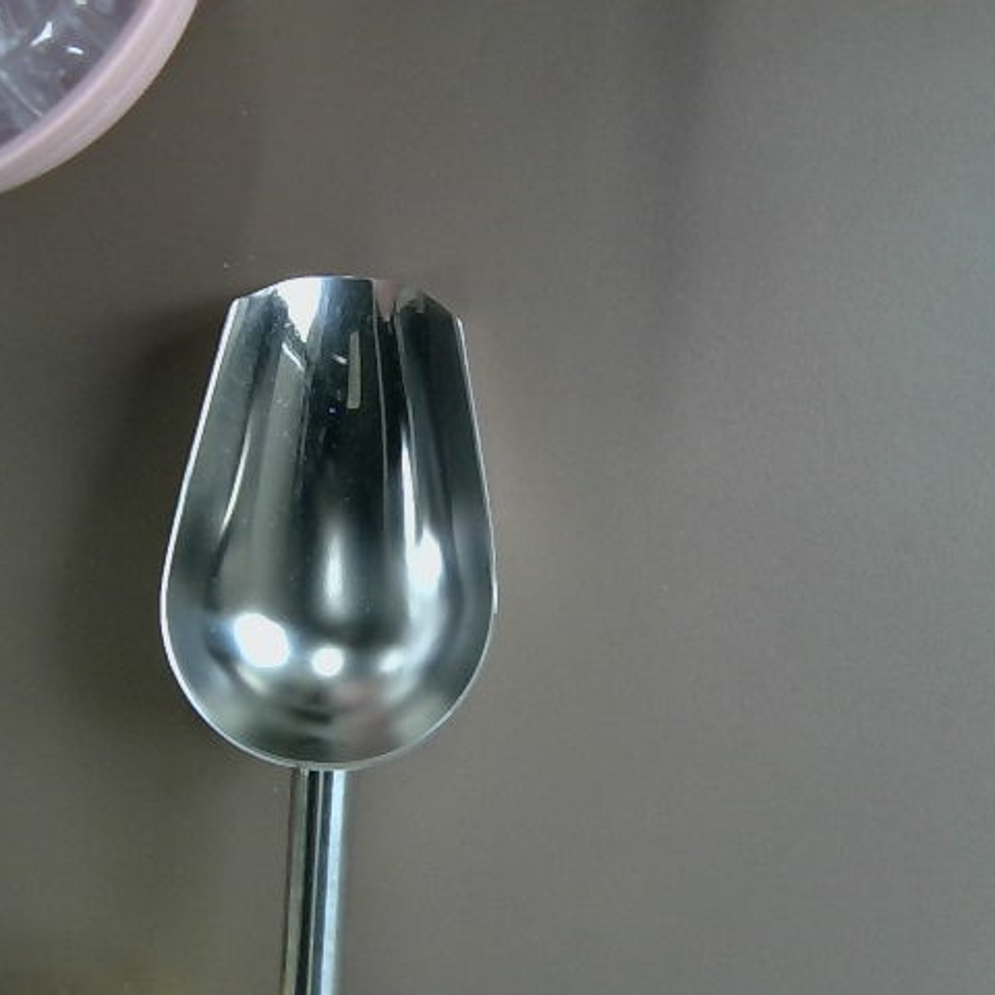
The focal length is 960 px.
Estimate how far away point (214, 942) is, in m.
0.337
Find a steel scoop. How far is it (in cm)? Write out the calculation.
Position in the image: (328, 560)
Opposite edges: (162, 603), (480, 667)
Span in the image = √((480 − 162)² + (667 − 603)²) = 324 px
Actual span ≈ 9.4 cm
Depth = focal length × actual span / span in the image = 960 × 9.4 / 324 = 27.9 cm
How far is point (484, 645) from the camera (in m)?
0.279
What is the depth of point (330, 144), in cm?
30.2
